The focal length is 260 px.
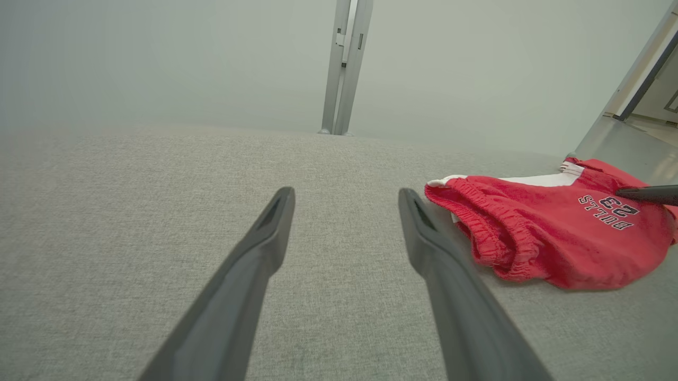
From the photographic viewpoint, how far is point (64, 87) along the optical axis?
1.929ft

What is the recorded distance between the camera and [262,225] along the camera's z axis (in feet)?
0.285

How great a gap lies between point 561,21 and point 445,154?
63.9cm

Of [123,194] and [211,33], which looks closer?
[123,194]

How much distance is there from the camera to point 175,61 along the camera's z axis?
60.3 cm

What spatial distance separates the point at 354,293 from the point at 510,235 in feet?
0.456

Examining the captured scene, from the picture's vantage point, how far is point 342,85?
698 mm

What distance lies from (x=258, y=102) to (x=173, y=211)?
524mm

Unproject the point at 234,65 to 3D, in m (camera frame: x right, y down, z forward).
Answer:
(-0.255, -0.285, 0.630)

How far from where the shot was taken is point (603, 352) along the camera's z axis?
0.626 ft

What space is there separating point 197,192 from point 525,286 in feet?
1.056

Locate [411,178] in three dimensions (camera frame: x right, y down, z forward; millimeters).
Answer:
(97, -4, 341)

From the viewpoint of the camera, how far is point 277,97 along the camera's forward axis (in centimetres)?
69.4

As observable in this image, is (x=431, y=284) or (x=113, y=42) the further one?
(x=113, y=42)

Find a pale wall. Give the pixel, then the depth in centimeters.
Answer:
[158,63], 59.8 centimeters

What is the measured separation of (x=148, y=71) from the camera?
0.605 meters

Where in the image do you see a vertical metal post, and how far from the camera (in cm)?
(345, 69), 67.9 cm

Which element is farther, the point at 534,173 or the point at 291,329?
the point at 534,173

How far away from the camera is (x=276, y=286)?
0.191 m
